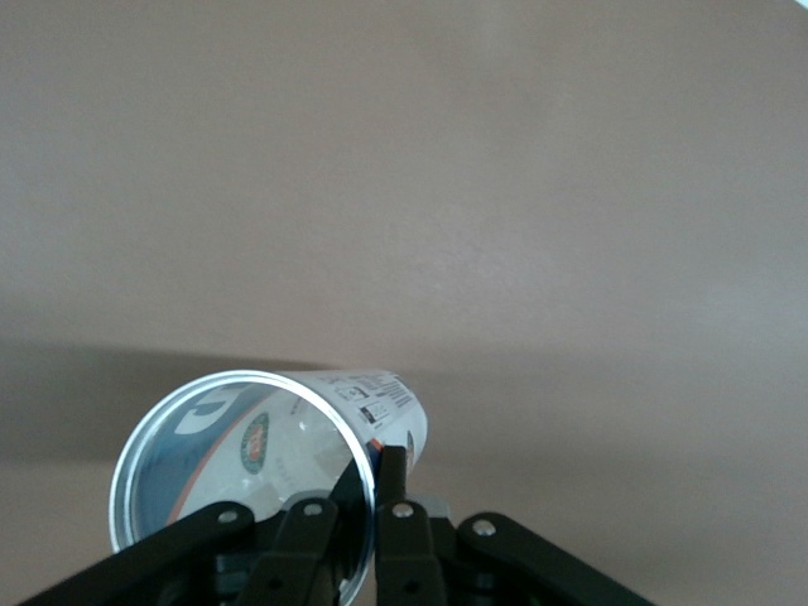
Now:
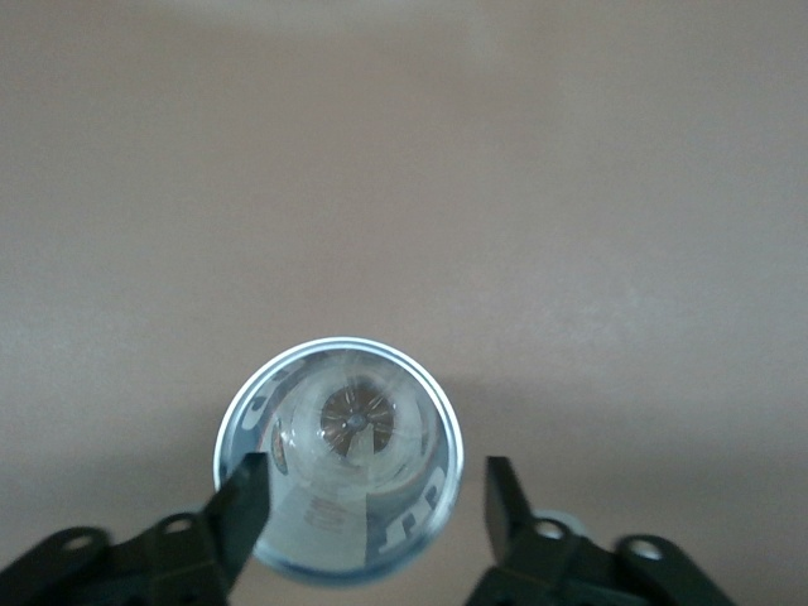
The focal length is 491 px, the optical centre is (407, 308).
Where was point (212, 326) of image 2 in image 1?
[171, 263]
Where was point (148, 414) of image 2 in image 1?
[88, 343]
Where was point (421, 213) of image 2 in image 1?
[400, 192]
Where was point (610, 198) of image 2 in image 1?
[568, 217]
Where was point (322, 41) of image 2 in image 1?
out of view
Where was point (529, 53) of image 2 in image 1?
[534, 55]
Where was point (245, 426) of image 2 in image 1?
moved
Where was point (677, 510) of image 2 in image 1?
[551, 489]
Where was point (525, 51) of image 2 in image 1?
[532, 51]
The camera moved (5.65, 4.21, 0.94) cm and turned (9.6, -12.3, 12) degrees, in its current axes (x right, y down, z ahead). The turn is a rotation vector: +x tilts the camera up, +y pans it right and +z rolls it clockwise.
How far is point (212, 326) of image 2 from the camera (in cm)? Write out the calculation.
Match in image 1: (171, 263)
Lens distortion: small
Corrected for the turn = (171, 263) rotated by (-9.6, 12.3, -12) degrees = (293, 382)
Parallax in x = 293 - 212 = 81 px
Pixels from centre = 293 - 407 = -114 px
Depth = (focal length * move right - pixels from centre * move ahead) / parallax = (491 * 5.65 - (-114) * 0.94) / 81 = (2774.15 - (-107.16)) / 81 = 2881.31 / 81 = 35.6 cm
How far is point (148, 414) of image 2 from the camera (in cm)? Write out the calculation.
Match in image 1: (88, 343)
Lens distortion: small
Corrected for the turn = (88, 343) rotated by (-9.6, 12.3, -12) degrees = (234, 470)
Parallax in x = 234 - 148 = 86 px
Pixels from centre = 234 - 407 = -173 px
Depth = (focal length * move right - pixels from centre * move ahead) / parallax = (491 * 5.65 - (-173) * 0.94) / 86 = (2774.15 - (-162.62)) / 86 = 2936.77 / 86 = 34.1 cm
